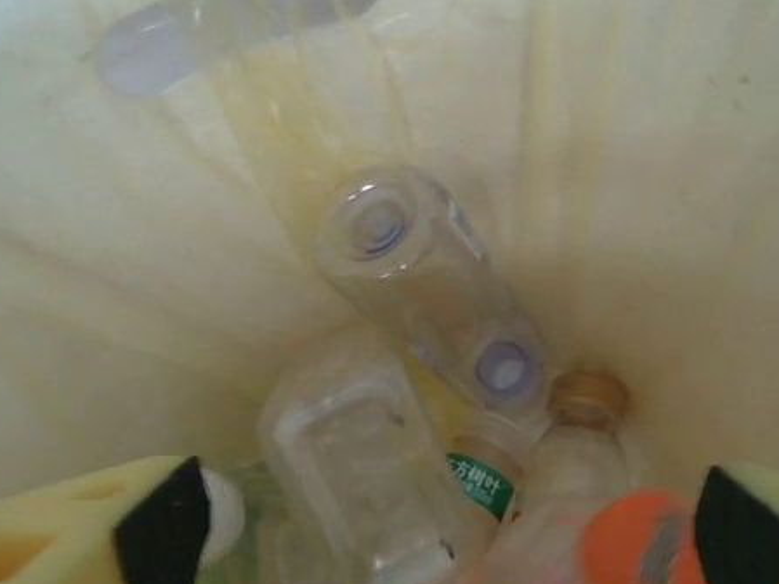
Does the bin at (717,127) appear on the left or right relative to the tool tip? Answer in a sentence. The bin is positioned to the gripper's right.
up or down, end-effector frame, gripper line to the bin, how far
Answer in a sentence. In the gripper's frame, the bin's up/down displacement from the approach line is 1.0 cm up.
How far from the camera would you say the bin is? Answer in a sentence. The bin sits 21.5 cm from the camera.
